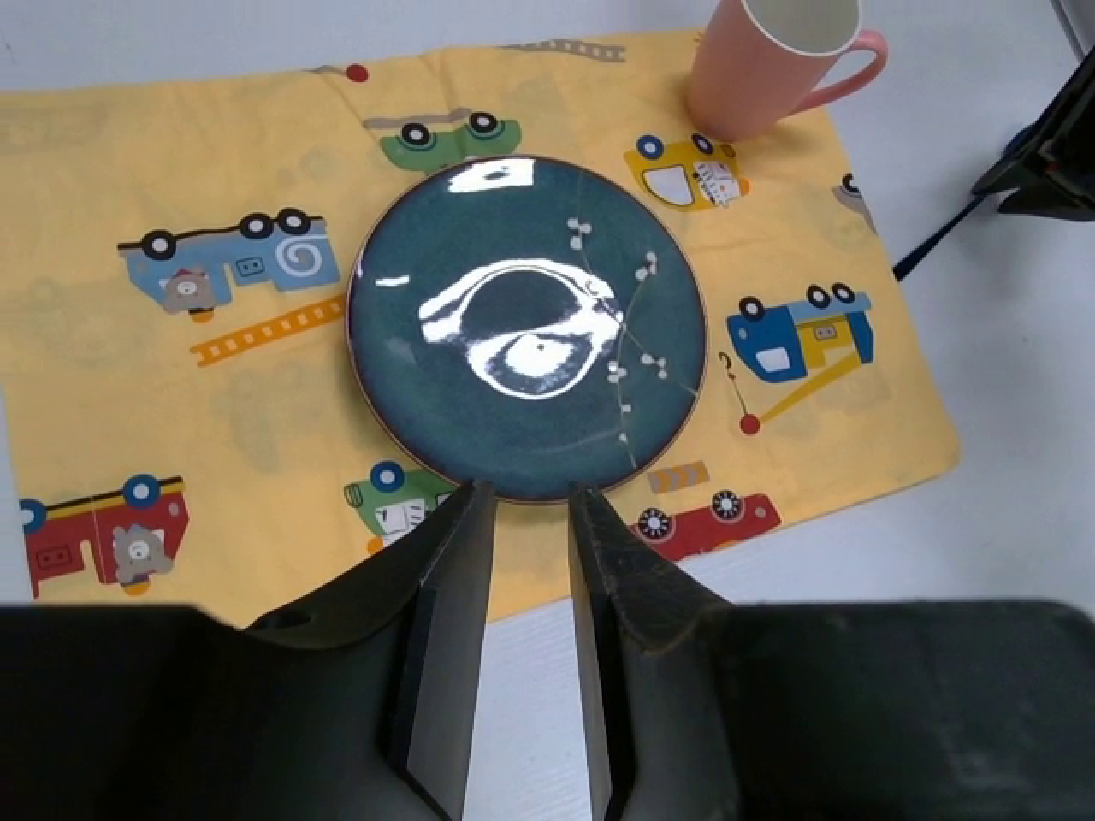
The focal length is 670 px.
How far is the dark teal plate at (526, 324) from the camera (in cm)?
39.1
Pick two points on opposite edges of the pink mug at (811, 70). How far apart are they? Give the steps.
Real size ≈ 12.1 cm
Edges: (693, 70), (880, 70)
Size in the image = 880 - 693 = 187 px
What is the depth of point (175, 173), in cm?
39.2
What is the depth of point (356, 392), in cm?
38.7
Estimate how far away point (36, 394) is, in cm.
35.2
